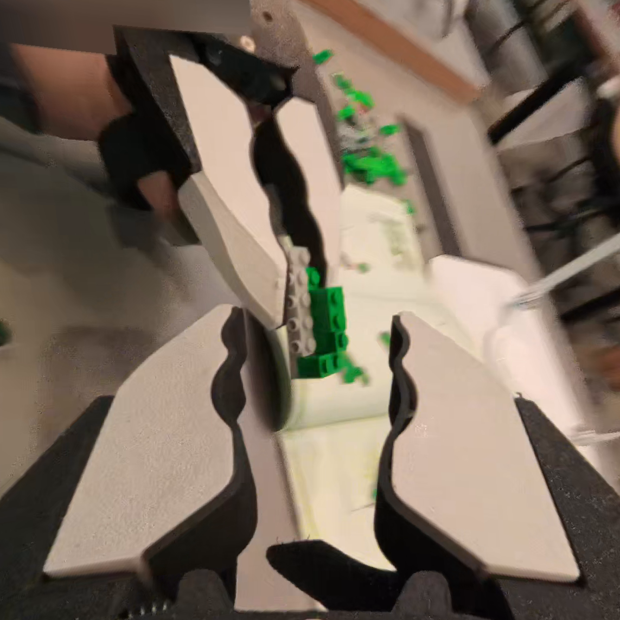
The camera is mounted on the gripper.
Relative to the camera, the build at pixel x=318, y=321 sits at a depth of 6.3in.
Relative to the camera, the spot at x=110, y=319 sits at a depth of 8.2in.
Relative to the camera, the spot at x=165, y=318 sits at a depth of 8.9in.
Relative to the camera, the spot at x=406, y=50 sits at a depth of 21.4in.
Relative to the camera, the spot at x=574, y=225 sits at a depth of 90.7in.
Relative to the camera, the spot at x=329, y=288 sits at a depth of 6.1in.
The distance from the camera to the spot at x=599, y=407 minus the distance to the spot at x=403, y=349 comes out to 76.1in.
